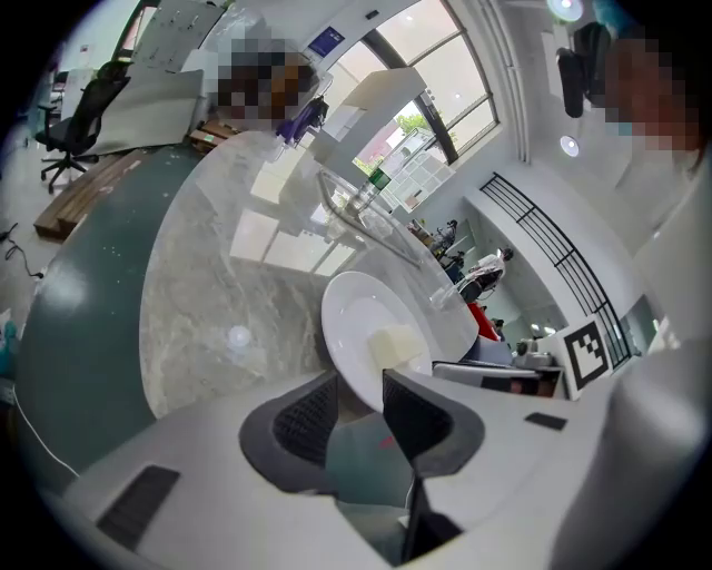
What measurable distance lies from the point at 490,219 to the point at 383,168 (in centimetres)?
495.2

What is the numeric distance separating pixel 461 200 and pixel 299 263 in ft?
19.073

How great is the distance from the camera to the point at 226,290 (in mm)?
90

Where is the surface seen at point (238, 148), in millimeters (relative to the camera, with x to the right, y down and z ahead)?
(-203, -232, 199)

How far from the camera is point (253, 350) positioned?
0.083 meters

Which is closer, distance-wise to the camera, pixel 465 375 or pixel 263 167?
pixel 465 375

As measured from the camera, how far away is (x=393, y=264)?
346mm

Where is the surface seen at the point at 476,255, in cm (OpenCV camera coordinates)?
(479.3, -122.4, 594.7)

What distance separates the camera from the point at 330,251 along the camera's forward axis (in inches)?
8.08

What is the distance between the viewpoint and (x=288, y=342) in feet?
0.334

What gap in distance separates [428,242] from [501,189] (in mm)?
2765

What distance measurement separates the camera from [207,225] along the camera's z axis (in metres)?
0.101

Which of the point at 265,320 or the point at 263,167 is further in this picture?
the point at 263,167

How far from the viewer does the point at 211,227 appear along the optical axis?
103 millimetres

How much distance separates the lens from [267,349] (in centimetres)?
9.0

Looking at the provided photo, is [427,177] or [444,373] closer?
[444,373]

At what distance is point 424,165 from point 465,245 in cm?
454.6

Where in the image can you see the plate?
(358, 317)
